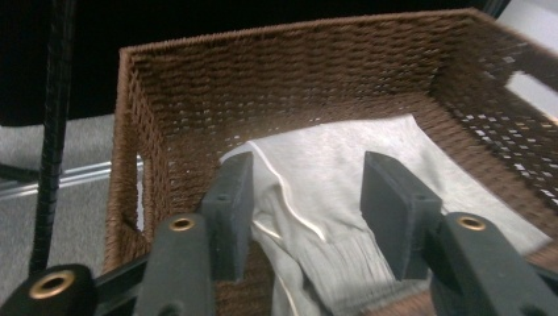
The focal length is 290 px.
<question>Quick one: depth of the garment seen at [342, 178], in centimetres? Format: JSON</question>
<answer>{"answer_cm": 26.9}</answer>
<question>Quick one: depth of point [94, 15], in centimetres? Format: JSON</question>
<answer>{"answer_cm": 85.4}</answer>
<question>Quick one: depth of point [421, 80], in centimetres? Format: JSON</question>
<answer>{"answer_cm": 39.5}</answer>
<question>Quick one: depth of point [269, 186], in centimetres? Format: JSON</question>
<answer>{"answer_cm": 23.4}</answer>
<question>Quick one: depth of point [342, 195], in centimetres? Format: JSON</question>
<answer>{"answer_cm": 25.4}</answer>
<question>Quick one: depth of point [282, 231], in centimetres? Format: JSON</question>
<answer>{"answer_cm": 22.4}</answer>
